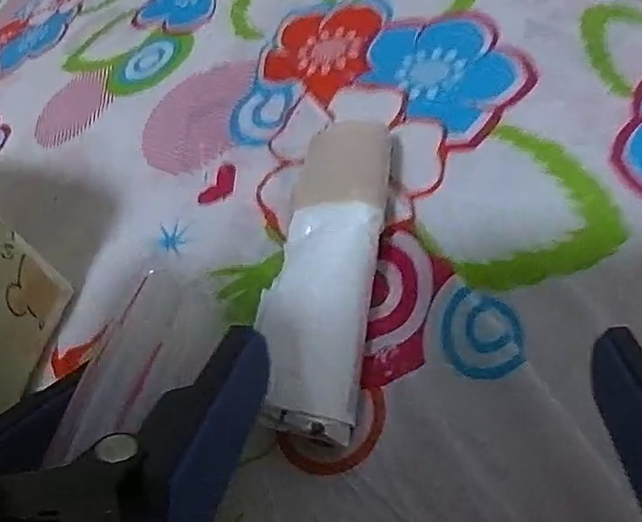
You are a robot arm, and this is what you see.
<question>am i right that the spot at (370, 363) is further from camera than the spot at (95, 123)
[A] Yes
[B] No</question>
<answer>[B]</answer>
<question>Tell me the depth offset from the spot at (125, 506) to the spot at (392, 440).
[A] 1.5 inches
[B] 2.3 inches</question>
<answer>[B]</answer>
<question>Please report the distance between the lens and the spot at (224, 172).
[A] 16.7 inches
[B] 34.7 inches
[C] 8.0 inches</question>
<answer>[C]</answer>
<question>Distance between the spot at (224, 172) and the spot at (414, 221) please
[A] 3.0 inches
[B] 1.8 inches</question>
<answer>[A]</answer>
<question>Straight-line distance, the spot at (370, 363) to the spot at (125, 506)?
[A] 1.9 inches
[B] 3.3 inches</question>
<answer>[B]</answer>
